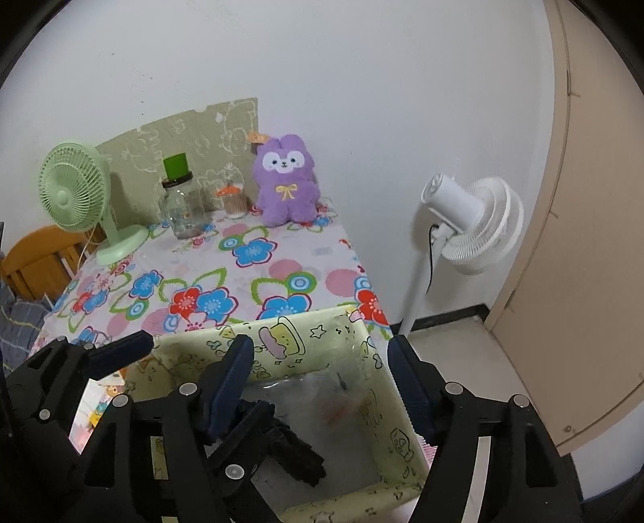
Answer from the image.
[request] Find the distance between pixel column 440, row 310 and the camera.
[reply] 110.7 centimeters
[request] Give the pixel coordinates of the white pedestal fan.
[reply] column 475, row 225
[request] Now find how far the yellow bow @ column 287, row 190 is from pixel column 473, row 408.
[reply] 49.0 centimeters
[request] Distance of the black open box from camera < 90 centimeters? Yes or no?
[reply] No black open box in view
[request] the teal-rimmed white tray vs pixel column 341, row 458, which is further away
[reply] Not visible
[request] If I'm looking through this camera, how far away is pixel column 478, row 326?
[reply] 114.6 centimeters
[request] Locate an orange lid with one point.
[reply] column 231, row 191
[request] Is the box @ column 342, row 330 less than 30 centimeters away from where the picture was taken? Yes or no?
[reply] Yes
